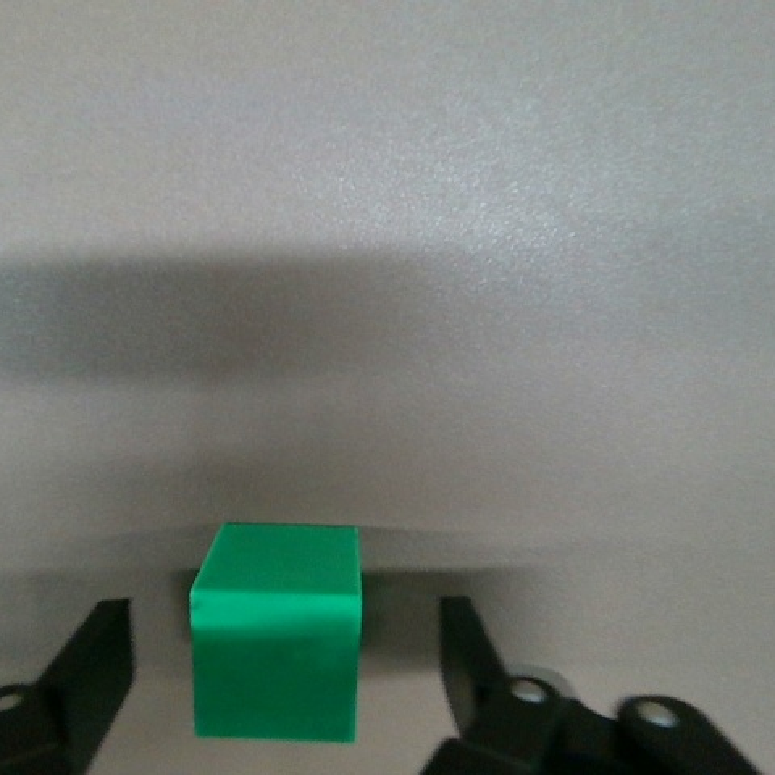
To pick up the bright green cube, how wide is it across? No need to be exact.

Approx. 34 mm.

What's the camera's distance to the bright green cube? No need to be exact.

Approx. 128 mm.

